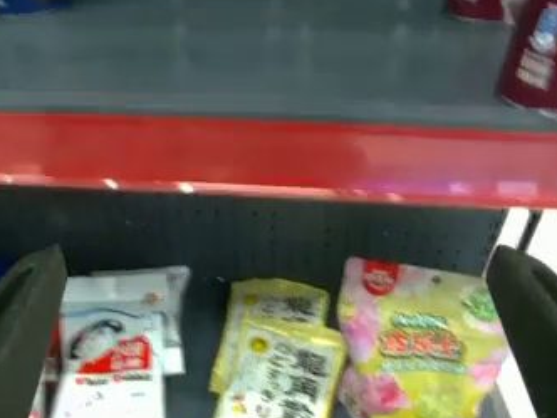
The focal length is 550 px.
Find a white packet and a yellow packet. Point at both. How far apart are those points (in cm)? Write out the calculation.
White packet: pixel (108, 408), depth ≈ 64.2 cm
Yellow packet: pixel (275, 402), depth ≈ 64.6 cm
Offset across the image ≈ 19.5 cm
Depth offset = 64.6 - 64.2 = 0.4 cm
Distance = √(offset across the image² + depth offset²) = √(19.5² + 0.4²) = 19.5 cm
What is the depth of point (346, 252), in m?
0.750
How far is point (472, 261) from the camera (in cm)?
74.0
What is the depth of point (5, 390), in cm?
9.4
